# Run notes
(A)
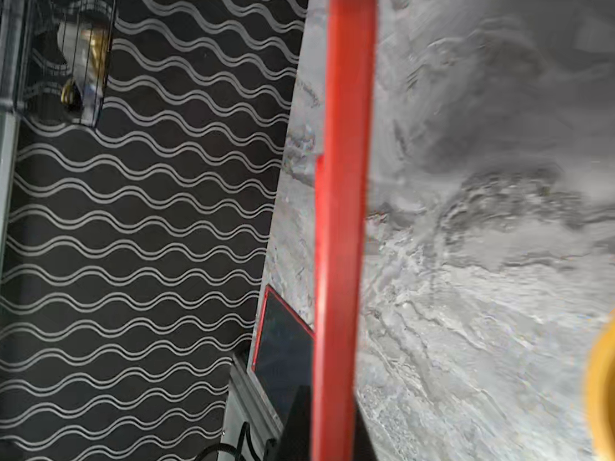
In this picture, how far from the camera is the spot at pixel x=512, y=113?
27.5cm
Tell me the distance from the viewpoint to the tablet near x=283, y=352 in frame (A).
58.5cm
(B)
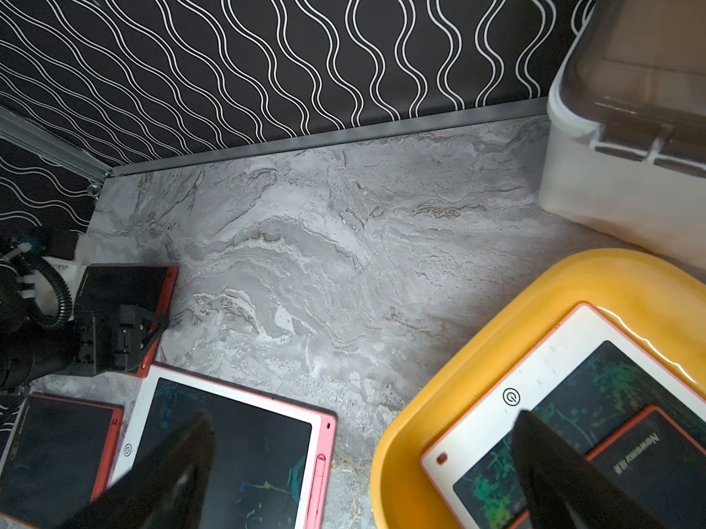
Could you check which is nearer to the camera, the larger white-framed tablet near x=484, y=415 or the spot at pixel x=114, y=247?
The larger white-framed tablet near x=484, y=415
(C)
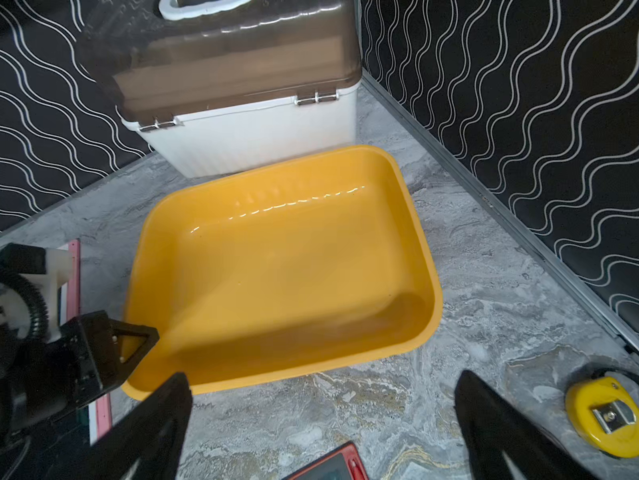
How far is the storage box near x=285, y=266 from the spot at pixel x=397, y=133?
29.5cm
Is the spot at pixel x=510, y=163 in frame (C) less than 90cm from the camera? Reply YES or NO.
YES
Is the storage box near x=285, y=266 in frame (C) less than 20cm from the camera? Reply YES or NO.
NO
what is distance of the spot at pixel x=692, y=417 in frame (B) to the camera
20.6cm
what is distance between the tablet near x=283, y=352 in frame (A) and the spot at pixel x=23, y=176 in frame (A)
44.2cm
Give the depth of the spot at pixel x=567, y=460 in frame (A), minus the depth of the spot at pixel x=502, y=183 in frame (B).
-7.7cm
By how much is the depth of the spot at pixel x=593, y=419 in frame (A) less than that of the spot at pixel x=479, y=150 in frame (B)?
16.9cm
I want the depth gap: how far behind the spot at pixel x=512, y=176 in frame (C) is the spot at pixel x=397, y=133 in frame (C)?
9.9cm
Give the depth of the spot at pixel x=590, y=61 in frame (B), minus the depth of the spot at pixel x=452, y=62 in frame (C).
-22.7cm
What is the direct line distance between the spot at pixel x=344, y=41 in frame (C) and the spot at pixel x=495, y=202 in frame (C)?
31.9cm
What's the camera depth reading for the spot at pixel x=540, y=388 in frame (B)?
24.3cm
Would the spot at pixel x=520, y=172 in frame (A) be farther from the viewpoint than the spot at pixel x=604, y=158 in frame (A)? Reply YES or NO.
YES
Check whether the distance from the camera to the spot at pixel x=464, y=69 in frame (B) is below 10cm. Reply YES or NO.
NO
